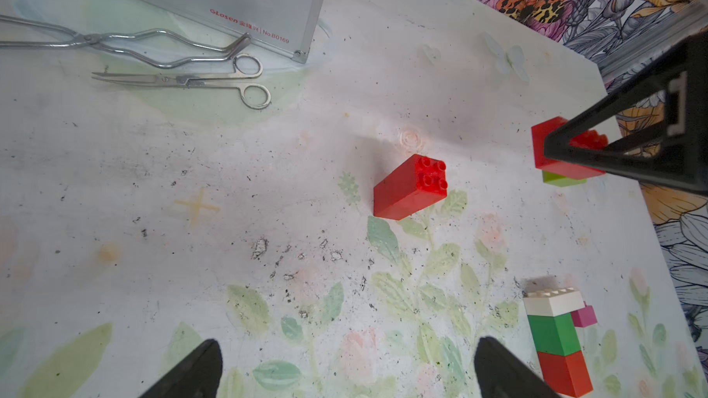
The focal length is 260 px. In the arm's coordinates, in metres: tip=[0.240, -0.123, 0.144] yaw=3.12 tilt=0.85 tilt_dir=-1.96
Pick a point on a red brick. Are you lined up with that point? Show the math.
Red brick: pixel (540, 145)
Spot straight below the gripper: (290, 321)
Gap right in the picture ≈ 0.157 m
Gap up in the picture ≈ 0.117 m
Picture right, in the arm's axes = (cos(yaw), sin(yaw)) = (cos(3.12), sin(3.12)) = (-1.000, 0.022)
Picture up, in the arm's axes = (-sin(yaw), cos(yaw)) = (-0.022, -1.000)
Move = gap right * picture right + gap up * picture up = 0.157 * (-1.000, 0.022) + 0.117 * (-0.022, -1.000) = (-0.160, -0.114) m
New position = tip + move = (0.240, -0.123) + (-0.160, -0.114) = (0.080, -0.237) m
Length of the move = sqrt((-0.160)^2 + (-0.114)^2) = 0.196 m
Lined up (within 0.02 m)? 0.196 >= 0.02, so no
